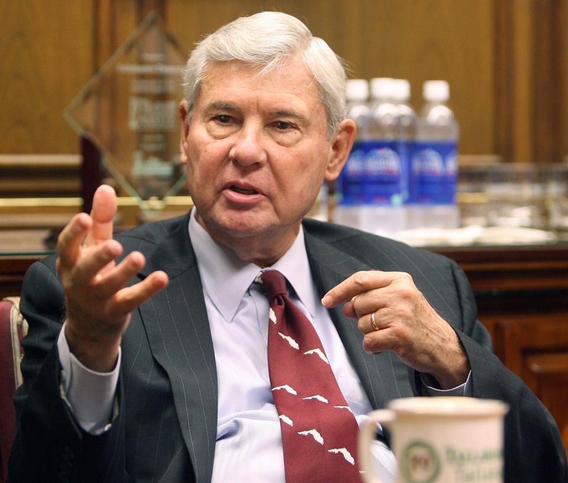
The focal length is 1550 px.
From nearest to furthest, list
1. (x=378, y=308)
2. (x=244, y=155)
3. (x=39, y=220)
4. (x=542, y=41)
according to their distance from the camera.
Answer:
(x=378, y=308)
(x=244, y=155)
(x=39, y=220)
(x=542, y=41)

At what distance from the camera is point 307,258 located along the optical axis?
335cm

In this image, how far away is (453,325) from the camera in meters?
3.14

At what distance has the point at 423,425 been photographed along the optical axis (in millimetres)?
1311

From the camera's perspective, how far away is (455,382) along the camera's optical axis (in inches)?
102

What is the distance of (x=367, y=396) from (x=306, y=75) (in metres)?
0.67

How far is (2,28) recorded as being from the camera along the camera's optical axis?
5.12m

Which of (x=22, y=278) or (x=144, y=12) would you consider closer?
(x=22, y=278)

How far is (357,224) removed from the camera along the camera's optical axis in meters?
4.39

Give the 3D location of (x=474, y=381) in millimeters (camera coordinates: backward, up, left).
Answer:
(-2525, -228, -310)

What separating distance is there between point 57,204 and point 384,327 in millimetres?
2983

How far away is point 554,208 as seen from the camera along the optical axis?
17.2 ft

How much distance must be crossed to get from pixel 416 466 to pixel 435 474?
21 millimetres

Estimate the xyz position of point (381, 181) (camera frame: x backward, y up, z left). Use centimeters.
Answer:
(-436, 17, -27)

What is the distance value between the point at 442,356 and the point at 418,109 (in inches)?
139

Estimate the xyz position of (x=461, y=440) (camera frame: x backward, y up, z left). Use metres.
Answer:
(-1.30, -0.17, -0.15)

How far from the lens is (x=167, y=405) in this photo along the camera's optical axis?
2.62 meters

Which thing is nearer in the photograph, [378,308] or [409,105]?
[378,308]

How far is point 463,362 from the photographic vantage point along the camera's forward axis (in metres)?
2.56

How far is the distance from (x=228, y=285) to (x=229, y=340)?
16cm

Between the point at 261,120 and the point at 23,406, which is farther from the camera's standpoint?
the point at 261,120

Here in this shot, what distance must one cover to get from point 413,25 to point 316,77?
2.93 metres

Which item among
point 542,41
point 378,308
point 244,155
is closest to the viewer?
point 378,308
